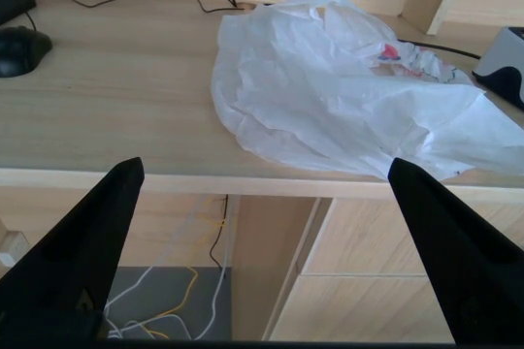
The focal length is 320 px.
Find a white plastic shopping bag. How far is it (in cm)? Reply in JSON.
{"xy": [343, 87], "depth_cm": 21.4}
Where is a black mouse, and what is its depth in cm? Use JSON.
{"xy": [14, 48], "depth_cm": 34.5}
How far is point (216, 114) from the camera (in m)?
0.33
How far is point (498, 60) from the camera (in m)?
0.44
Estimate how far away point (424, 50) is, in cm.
40.6
